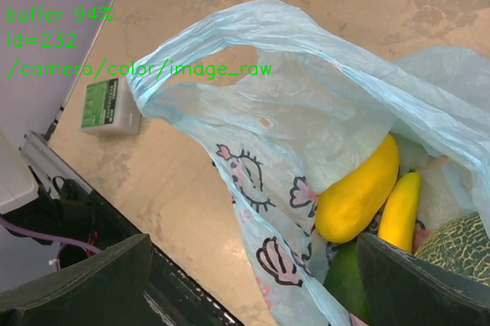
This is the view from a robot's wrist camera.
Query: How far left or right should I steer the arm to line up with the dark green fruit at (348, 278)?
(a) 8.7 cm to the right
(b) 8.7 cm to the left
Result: a
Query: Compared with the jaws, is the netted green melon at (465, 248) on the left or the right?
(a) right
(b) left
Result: a
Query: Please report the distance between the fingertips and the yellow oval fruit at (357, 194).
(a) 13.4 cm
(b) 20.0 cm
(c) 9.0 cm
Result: b
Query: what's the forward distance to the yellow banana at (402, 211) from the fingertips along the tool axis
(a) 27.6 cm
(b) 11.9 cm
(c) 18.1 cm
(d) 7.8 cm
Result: b
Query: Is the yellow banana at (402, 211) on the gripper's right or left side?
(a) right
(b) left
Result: a
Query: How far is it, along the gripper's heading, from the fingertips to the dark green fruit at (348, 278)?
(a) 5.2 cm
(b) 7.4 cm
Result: b
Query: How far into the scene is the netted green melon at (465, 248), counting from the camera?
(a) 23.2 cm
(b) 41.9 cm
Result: a
